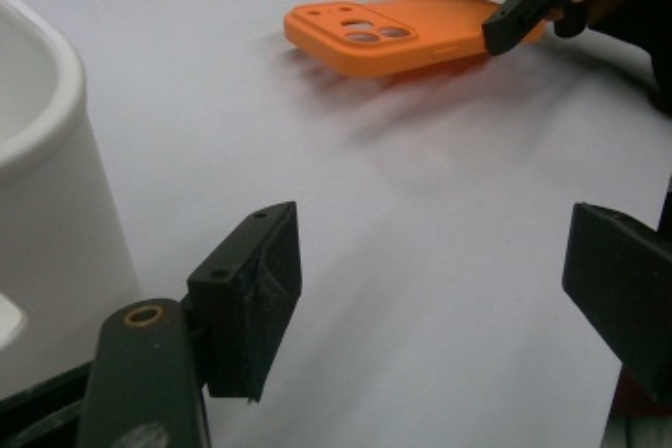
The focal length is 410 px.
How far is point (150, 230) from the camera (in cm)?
15.1
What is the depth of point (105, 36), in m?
0.199
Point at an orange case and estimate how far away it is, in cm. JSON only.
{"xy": [385, 38], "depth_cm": 20.0}
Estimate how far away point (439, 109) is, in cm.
24.3
